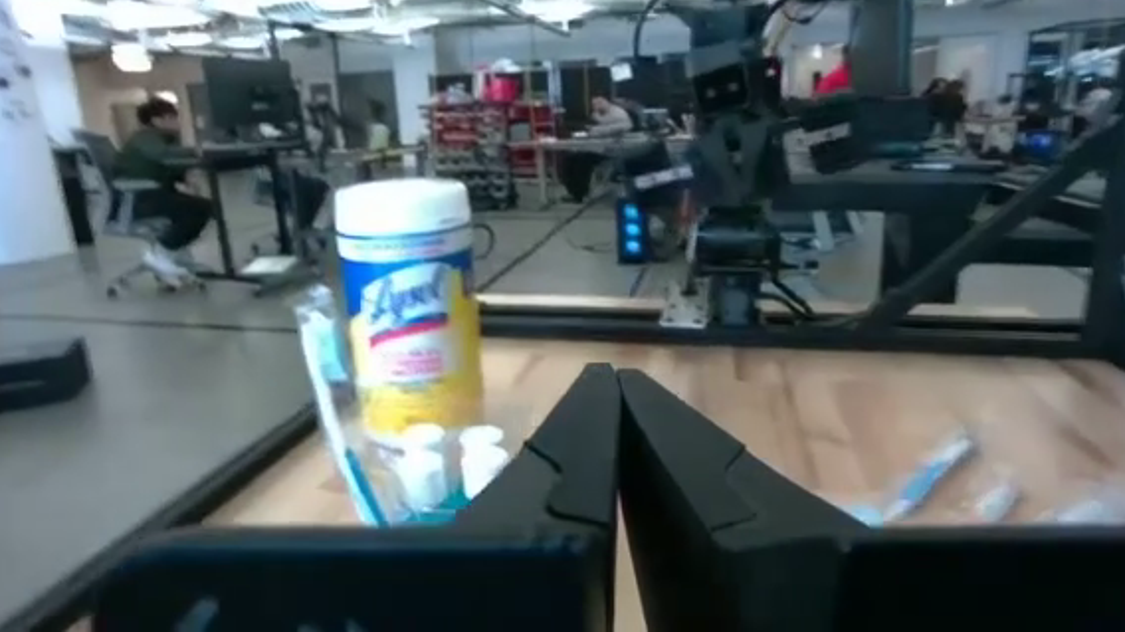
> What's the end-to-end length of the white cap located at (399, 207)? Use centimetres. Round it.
10 cm
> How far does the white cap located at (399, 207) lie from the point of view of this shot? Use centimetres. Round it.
48 cm
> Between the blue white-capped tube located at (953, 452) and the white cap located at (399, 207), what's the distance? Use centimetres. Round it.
44 cm
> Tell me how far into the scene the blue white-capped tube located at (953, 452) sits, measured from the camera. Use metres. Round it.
0.46 m
